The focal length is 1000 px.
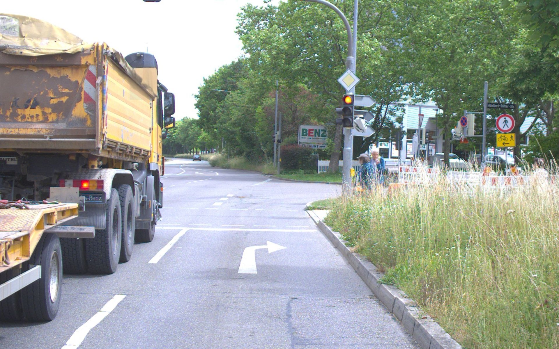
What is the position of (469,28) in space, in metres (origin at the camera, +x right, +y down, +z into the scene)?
(11.46, -8.50, 59.73)

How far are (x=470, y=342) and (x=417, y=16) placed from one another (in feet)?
179

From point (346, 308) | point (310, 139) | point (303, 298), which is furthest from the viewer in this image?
point (310, 139)

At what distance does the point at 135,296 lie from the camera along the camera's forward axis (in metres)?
10.8

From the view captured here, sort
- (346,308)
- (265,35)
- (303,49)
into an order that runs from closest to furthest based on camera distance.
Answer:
(346,308)
(265,35)
(303,49)

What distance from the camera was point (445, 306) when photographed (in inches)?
336

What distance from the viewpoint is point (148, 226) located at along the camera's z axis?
1641cm

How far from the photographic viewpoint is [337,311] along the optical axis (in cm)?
986

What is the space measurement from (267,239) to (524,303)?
11.9 metres

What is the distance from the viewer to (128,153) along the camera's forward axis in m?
13.1

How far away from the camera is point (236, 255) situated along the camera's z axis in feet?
49.8

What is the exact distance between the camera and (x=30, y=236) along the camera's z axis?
7.41 metres

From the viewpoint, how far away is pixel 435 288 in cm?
907

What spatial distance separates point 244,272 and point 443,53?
51243mm

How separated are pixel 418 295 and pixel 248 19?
5248cm

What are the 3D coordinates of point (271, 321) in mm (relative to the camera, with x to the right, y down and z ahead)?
(-62, 1398, 9325)

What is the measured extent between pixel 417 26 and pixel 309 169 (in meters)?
12.7

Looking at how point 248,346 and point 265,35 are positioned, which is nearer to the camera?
point 248,346

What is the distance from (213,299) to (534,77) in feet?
79.9

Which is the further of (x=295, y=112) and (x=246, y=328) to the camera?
(x=295, y=112)

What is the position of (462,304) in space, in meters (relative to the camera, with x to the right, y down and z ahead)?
(1.62, 1.16, 8.74)

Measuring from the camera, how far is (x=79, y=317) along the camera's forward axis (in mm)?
9324

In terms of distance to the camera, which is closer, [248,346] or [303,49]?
[248,346]
